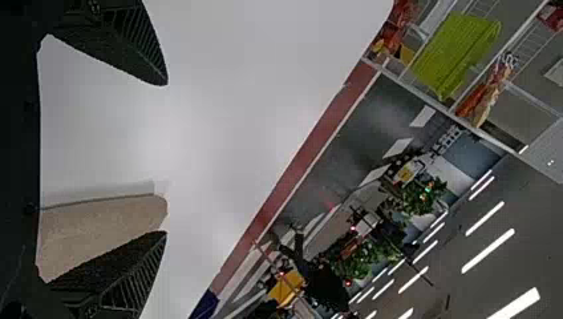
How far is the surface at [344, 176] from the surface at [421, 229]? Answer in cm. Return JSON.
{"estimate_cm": 565.0}
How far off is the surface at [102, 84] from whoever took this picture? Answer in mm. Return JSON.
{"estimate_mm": 260}
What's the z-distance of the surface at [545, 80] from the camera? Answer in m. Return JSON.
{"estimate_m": 1.608}
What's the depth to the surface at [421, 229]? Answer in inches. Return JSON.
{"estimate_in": 356.4}
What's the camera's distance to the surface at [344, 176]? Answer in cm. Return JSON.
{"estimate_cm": 493.8}
